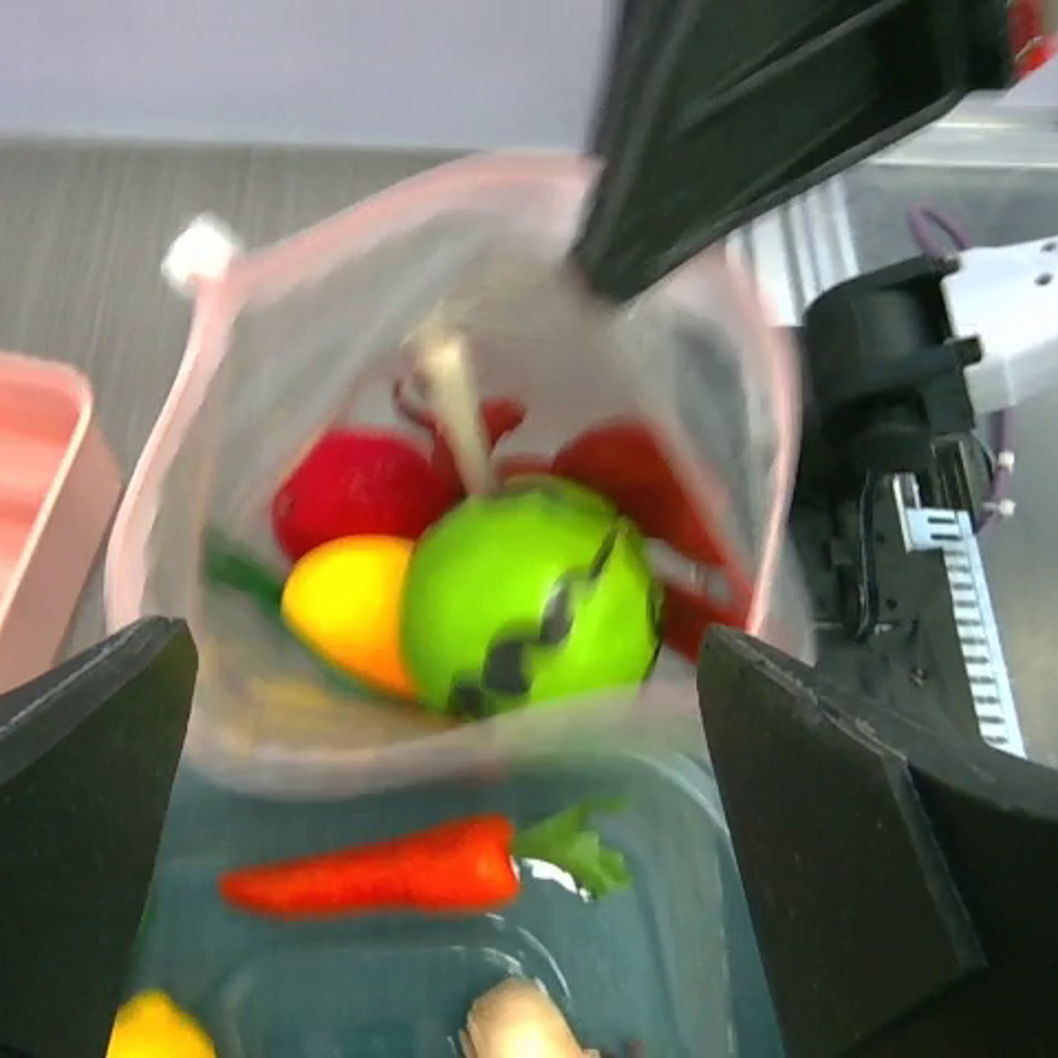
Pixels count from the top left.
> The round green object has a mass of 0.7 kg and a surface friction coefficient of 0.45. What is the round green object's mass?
The round green object's mass is 0.7 kg.
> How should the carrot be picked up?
Grip it gently across the middle of its body, not by the leafy top.
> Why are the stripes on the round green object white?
They're not white; they're dark.
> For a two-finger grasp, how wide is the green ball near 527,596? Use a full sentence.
The green ball near 527,596 has a width of 7 cm.
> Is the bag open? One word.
Yes
